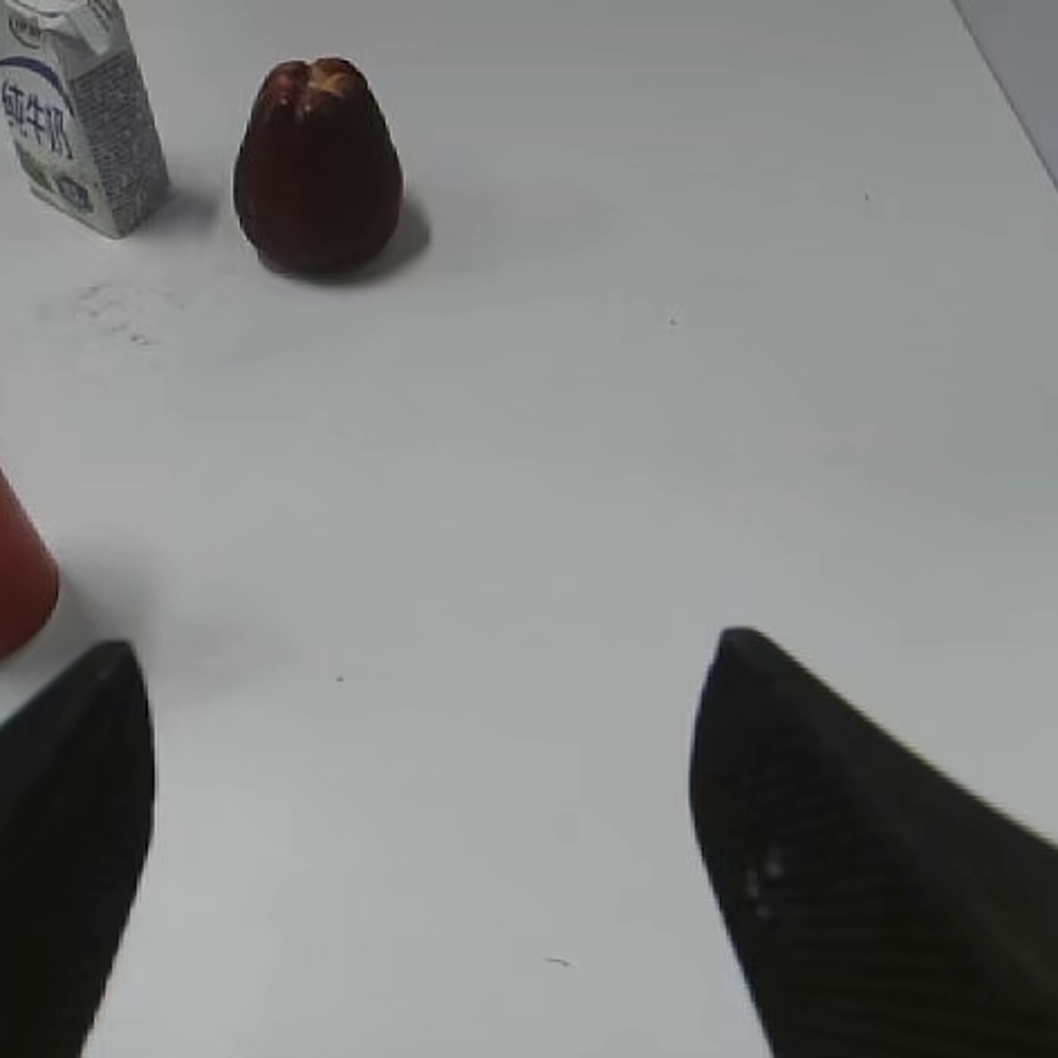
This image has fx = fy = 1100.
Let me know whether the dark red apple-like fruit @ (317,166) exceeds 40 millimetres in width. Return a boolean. true
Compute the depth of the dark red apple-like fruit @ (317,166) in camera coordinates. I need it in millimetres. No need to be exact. ~441 millimetres
